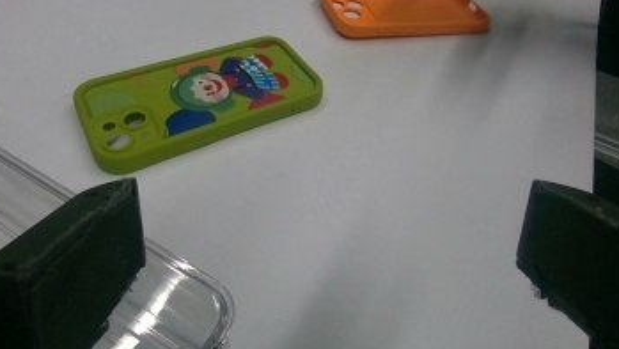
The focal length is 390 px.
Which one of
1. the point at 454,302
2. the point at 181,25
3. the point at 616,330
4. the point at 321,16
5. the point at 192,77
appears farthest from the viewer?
the point at 321,16

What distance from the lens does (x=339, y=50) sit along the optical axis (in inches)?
12.44

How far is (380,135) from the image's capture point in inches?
10.19

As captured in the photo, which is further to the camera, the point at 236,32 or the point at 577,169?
the point at 236,32

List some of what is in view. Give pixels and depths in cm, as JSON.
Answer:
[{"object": "green clown-printed phone case", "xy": [197, 100], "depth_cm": 24.1}]

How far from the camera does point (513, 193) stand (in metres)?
0.242

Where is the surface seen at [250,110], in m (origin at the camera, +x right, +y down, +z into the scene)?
(-0.037, -0.040, 0.240)

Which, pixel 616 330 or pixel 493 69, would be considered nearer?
pixel 616 330

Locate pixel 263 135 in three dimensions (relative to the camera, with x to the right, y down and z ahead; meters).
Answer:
(-0.030, -0.025, 0.244)

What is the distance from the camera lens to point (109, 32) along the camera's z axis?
294 mm

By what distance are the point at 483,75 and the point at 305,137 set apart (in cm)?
17.3

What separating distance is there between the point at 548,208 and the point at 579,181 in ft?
0.715

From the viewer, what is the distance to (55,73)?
257mm

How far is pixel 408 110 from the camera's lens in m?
0.278

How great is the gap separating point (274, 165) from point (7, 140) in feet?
0.510

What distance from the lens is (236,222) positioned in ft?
0.663

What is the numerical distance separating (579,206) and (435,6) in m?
0.359

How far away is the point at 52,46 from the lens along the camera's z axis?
0.274 m
